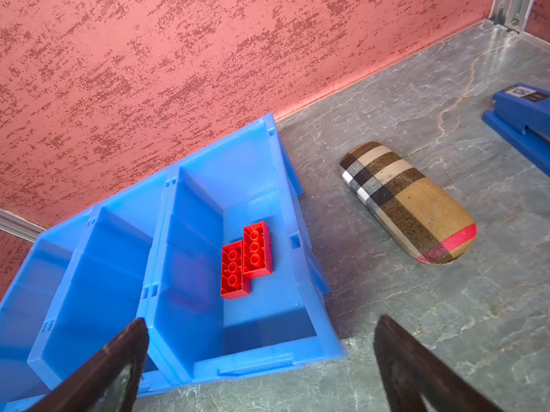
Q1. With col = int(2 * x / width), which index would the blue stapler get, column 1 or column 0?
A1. column 1

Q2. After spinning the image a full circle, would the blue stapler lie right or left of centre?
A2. right

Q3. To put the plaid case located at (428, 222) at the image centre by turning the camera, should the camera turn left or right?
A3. right

